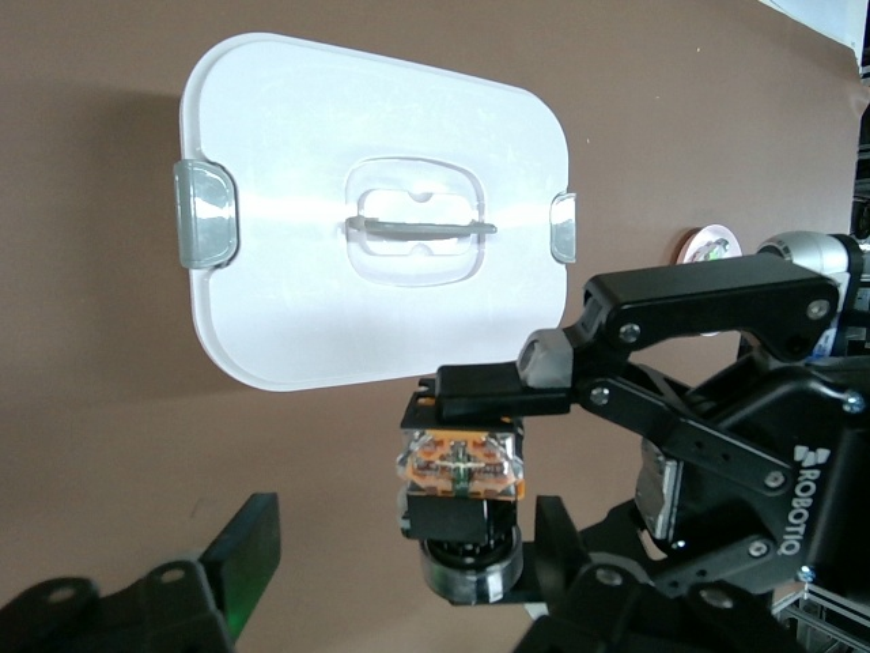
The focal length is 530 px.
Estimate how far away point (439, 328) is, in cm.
42.7
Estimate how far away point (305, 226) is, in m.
0.357
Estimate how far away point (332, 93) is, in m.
0.357
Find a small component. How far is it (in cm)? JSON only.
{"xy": [442, 463], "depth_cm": 14.9}
